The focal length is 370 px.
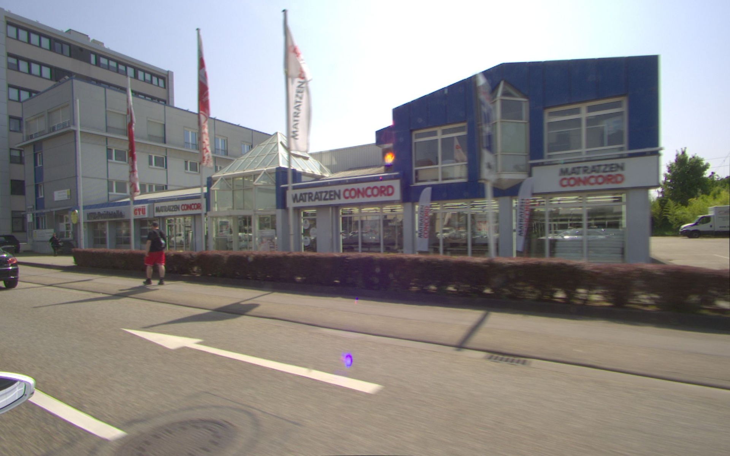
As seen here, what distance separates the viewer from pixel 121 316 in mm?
7010

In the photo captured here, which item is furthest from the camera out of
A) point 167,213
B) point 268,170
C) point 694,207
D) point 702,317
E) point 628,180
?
point 694,207

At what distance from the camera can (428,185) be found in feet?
50.7

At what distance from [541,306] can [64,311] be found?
9.28 meters

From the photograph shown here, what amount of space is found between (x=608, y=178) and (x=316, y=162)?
1580cm

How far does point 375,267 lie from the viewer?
27.6 ft

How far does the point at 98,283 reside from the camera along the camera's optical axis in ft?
37.8

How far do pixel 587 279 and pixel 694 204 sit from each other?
46310 mm

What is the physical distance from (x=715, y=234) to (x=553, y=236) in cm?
3096

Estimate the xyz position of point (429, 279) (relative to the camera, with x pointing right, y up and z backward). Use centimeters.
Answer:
(136, -93, -798)

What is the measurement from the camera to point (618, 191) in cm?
1241

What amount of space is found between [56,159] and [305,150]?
116 feet

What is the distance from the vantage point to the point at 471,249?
14.9 m

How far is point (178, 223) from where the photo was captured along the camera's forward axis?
24817 mm

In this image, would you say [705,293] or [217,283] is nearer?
[705,293]

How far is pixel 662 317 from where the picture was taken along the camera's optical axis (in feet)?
18.5

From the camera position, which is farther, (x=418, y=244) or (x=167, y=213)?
(x=167, y=213)

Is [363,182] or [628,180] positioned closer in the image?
[628,180]

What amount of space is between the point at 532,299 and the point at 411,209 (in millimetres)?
9461

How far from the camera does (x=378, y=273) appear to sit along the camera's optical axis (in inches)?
332

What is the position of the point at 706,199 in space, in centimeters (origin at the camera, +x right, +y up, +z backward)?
(3584, 360, -3918)

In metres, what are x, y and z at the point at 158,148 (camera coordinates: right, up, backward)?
(-20.62, 8.30, -37.20)

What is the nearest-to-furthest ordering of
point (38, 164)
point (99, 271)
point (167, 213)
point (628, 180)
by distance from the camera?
point (628, 180)
point (99, 271)
point (167, 213)
point (38, 164)
